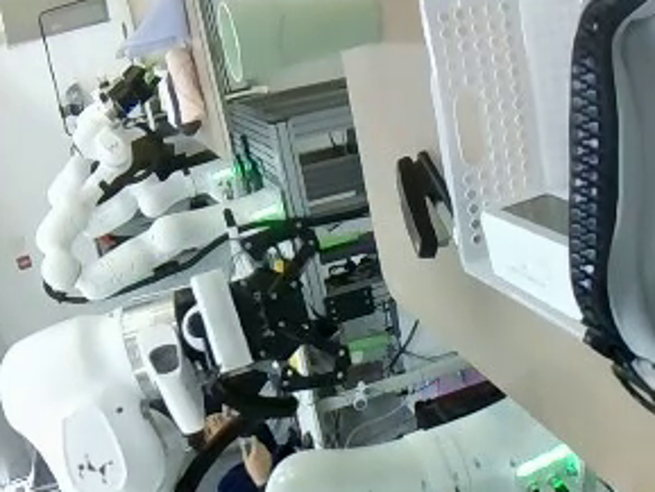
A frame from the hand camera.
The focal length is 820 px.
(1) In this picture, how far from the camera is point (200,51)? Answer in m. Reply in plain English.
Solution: Around 2.10 m.
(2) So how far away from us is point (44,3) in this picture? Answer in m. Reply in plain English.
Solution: The camera is 5.35 m from point (44,3).
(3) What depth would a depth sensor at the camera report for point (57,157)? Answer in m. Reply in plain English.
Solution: The camera is 5.62 m from point (57,157).
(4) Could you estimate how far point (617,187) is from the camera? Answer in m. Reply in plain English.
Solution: Roughly 0.38 m.
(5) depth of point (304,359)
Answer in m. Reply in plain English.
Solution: I'd estimate 0.71 m.
